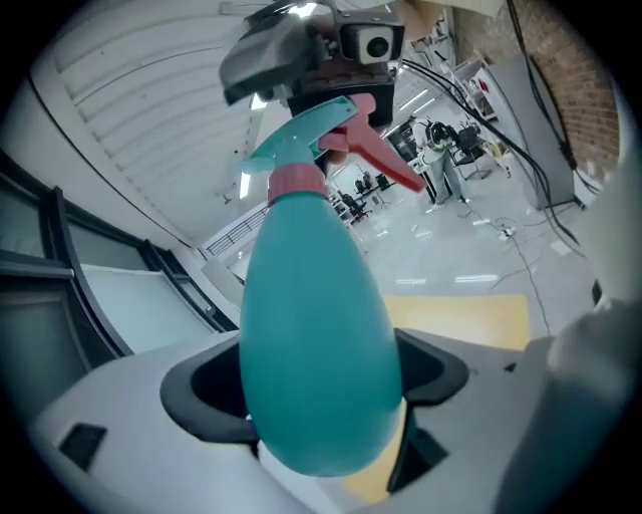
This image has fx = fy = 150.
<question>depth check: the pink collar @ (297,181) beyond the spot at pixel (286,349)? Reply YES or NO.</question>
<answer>YES</answer>
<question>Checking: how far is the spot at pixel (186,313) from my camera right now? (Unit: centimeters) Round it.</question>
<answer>Somewhere near 158cm.</answer>
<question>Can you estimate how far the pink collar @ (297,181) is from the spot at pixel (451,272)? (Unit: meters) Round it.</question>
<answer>1.93m or so.</answer>
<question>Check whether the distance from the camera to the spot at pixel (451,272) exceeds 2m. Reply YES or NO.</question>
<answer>NO</answer>
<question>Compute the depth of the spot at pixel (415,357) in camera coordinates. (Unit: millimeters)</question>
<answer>Looks like 68mm.</answer>
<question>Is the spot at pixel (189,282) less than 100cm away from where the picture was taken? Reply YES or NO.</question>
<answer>NO</answer>
